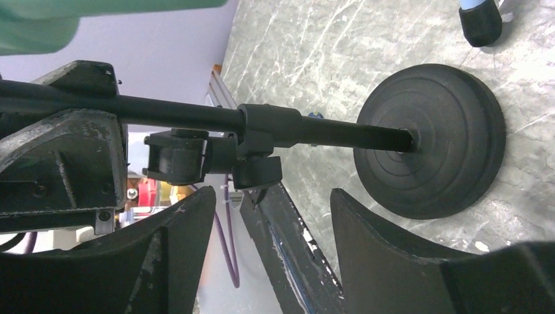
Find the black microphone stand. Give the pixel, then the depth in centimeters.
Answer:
(431, 141), 19.5 centimeters

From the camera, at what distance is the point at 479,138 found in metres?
0.17

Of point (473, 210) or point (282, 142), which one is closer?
point (282, 142)

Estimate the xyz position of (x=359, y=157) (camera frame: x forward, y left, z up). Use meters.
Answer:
(0.253, -0.072, -0.001)

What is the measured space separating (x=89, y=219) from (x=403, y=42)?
259 mm

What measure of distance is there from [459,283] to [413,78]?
0.651ft

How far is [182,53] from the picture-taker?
638 mm

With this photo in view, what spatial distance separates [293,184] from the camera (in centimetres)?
37.2

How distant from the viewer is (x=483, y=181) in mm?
169

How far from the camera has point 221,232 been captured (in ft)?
1.91

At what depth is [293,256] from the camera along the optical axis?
0.36 m

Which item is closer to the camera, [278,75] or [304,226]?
[304,226]

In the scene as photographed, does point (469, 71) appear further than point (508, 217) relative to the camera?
Yes

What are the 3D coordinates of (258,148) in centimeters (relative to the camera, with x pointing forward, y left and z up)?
(14.0, 0.9, 0.4)

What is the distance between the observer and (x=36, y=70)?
54.7cm

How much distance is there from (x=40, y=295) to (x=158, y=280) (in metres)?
0.04

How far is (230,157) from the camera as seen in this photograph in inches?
18.77

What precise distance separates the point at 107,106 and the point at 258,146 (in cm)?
6.6
